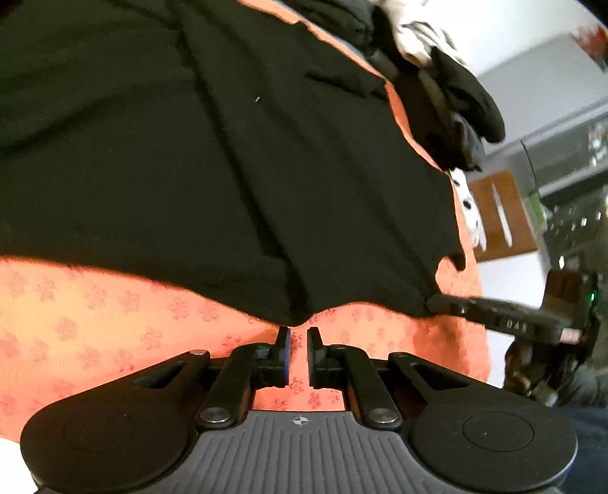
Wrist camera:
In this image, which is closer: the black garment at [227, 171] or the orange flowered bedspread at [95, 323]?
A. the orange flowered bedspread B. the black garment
A
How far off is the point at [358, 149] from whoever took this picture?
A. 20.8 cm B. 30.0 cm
B
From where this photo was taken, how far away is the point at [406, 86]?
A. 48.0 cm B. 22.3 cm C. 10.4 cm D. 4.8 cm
A
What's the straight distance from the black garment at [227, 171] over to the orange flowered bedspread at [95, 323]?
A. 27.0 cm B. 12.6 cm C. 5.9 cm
B
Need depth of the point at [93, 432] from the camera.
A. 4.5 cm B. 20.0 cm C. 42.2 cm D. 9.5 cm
A
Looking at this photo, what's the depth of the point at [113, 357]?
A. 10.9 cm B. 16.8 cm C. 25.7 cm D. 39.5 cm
A
